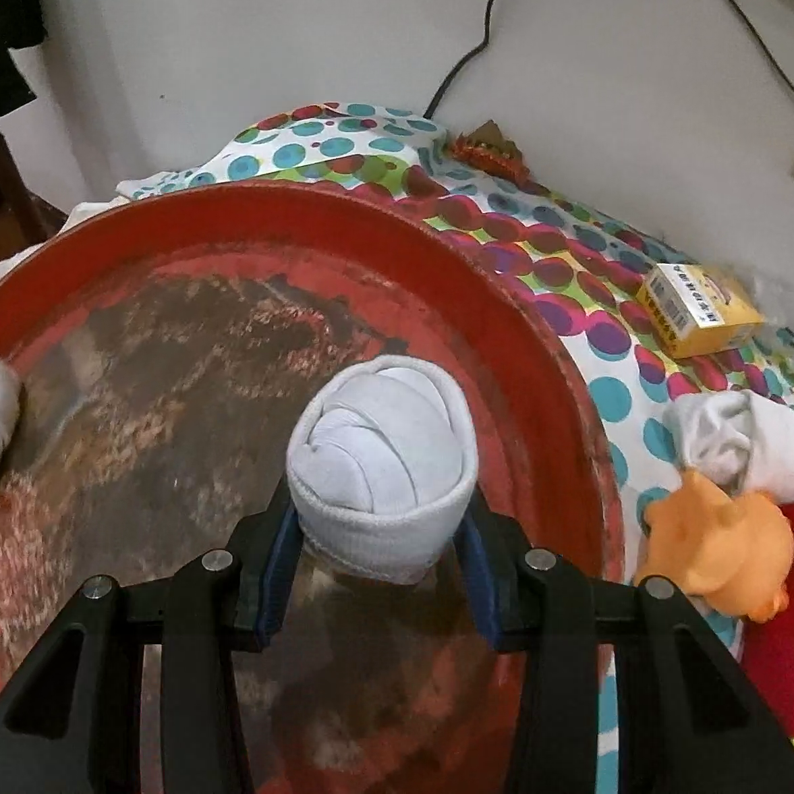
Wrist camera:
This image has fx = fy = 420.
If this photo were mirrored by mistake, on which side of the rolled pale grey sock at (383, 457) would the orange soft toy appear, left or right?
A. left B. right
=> A
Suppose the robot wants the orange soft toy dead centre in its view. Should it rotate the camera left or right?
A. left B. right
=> B
